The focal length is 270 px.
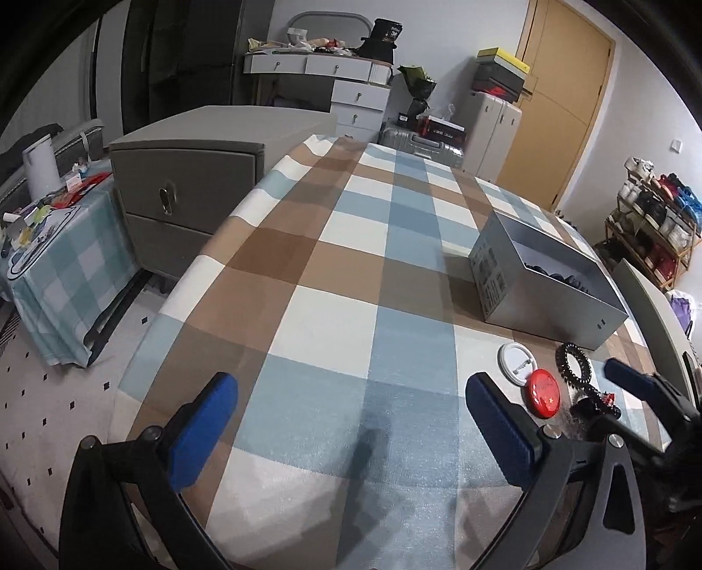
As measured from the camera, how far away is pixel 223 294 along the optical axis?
18.2cm

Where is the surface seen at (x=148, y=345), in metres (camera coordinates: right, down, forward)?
(-0.132, 0.030, 0.138)

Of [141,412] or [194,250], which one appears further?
[194,250]

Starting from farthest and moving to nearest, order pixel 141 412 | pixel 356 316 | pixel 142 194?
pixel 142 194 → pixel 356 316 → pixel 141 412

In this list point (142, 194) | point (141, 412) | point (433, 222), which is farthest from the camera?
point (142, 194)

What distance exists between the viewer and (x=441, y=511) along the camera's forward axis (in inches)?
4.26

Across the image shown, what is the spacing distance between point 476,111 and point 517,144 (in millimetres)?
729

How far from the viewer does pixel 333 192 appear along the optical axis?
1.055ft

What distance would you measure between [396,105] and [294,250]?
1968 mm

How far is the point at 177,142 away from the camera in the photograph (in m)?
0.309

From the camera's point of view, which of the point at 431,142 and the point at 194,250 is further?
the point at 431,142

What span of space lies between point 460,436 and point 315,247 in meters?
0.190

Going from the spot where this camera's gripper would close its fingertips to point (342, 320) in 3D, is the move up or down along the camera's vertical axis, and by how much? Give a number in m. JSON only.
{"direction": "up", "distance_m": 0.021}

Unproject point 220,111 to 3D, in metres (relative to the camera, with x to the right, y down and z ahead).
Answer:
(-0.311, -0.448, 0.471)

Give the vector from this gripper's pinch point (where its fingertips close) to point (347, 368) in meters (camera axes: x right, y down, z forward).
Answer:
(-0.002, 0.007, 0.032)

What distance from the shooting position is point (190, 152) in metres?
0.318

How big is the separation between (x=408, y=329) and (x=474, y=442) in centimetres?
9.3

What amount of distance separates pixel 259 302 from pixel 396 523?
0.541 ft

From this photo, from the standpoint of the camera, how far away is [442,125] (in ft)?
3.804

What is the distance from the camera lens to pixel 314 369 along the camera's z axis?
0.158m

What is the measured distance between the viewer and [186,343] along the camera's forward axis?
0.148m

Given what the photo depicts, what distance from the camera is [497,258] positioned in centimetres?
21.1

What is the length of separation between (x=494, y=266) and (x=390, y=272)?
9.5cm

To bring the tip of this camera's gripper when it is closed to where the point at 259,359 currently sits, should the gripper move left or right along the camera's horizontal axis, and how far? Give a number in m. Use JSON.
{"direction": "left", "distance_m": 0.055}

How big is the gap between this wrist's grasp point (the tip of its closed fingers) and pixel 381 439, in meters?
0.046

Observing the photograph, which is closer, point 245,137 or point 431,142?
point 245,137

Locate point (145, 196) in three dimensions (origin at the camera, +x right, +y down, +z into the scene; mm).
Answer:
(-411, -207, 392)
